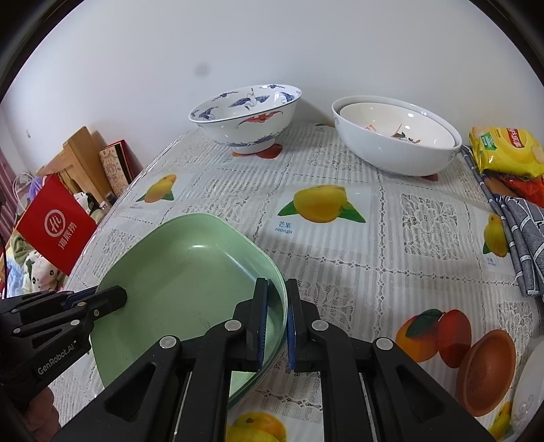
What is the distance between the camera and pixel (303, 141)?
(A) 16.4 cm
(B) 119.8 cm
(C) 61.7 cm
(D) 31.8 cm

(D)

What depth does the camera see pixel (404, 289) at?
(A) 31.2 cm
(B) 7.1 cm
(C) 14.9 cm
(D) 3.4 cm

(C)

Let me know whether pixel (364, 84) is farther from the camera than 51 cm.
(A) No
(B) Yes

(A)

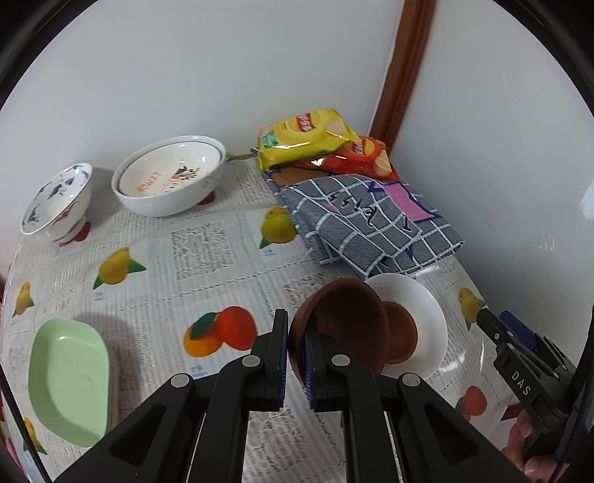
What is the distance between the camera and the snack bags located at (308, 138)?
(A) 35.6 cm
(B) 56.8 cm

(A)

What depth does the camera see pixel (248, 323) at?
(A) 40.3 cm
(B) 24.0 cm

(B)

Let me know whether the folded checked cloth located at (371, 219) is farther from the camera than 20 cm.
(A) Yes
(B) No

(A)

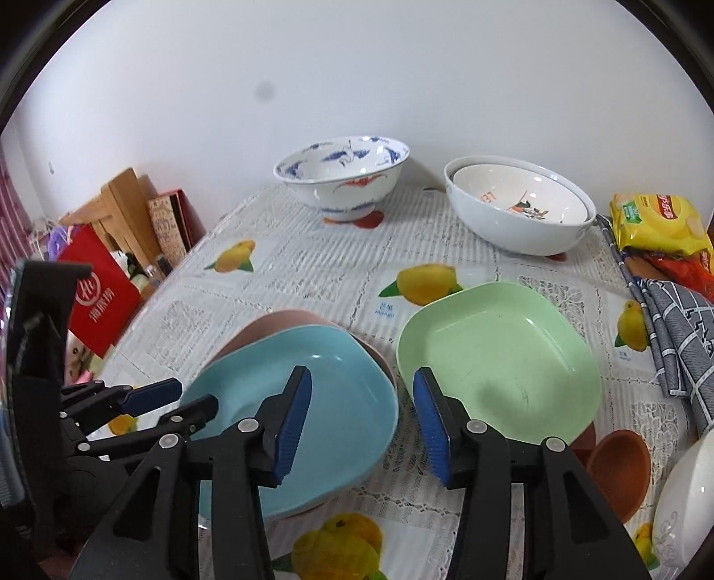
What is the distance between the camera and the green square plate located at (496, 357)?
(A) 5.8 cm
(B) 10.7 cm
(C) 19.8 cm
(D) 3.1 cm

(C)

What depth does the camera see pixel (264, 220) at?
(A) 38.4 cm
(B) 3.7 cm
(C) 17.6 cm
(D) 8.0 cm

(A)

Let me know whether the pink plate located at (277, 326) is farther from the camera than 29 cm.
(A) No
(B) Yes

(A)

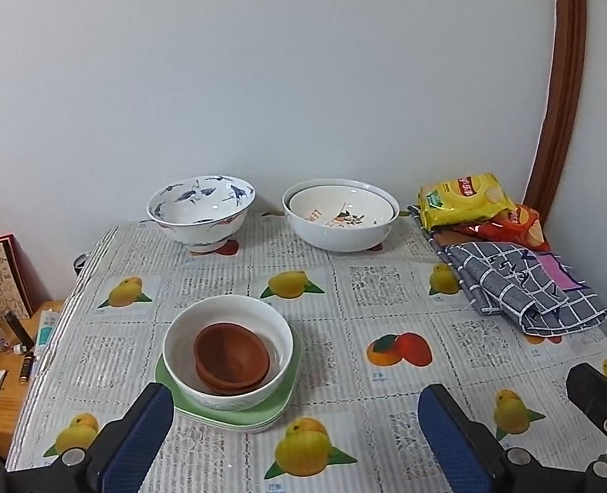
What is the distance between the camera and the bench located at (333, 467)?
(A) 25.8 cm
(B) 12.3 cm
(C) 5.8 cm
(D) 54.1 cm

(A)

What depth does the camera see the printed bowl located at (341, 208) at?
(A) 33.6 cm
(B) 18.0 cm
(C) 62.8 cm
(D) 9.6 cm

(C)

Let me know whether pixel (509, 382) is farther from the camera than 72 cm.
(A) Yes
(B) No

(B)

